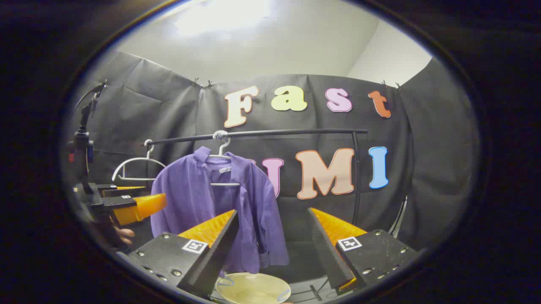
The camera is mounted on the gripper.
Operator: Is the purple shirt at pixel (203, 198) or is the spot at (353, 135) the farther one from the camera?
Robot: spot at (353, 135)
Operator: Along the viewing direction, how far away is the spot at (202, 238)? Answer in m. No need to be exact. Digits only.
Robot: 0.07
Operator: distance camera the spot at (240, 215)
Answer in m. No need to be exact. Digits only.
Robot: 0.37
Operator: The spot at (302, 112) is how far from the camera? Answer in m. No need to be exact. Digits only.
Robot: 0.81
Operator: Report the depth value at the spot at (257, 144). Answer in m. No need to be exact. Digits only.
Robot: 0.80
Operator: What's the depth to the spot at (334, 113)? Answer in m. No need to be exact. Digits only.
Robot: 0.79
Operator: Estimate how far the spot at (240, 215) lies from the purple shirt at pixel (203, 198) in the physical scene. Answer in m. No need to be exact. Digits only.
Robot: 0.13
